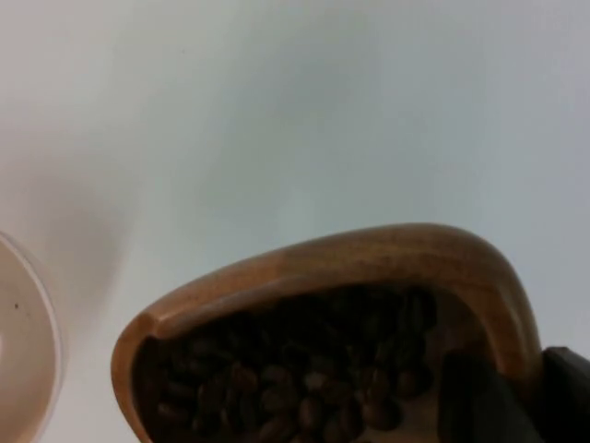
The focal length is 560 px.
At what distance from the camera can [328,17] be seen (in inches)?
16.32

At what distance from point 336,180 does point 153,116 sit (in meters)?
0.14

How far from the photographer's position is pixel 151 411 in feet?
0.47

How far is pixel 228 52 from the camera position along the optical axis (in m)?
0.41

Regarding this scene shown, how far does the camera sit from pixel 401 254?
111mm

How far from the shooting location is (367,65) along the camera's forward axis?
412 millimetres

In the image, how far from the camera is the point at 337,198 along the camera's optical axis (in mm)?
404

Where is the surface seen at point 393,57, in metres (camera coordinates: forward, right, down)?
(0.413, 0.073, -0.132)

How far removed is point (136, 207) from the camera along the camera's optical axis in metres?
0.40

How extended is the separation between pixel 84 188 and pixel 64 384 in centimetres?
13.7

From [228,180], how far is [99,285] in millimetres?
117

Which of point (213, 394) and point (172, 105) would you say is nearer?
point (213, 394)

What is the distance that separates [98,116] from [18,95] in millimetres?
58

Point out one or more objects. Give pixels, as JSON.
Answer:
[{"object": "cup", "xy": [351, 314]}]

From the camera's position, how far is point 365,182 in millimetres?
406

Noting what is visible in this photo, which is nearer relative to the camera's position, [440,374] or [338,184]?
[440,374]

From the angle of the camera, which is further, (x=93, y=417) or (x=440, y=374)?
(x=93, y=417)

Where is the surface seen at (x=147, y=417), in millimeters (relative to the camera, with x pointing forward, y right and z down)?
(143, -37, 45)
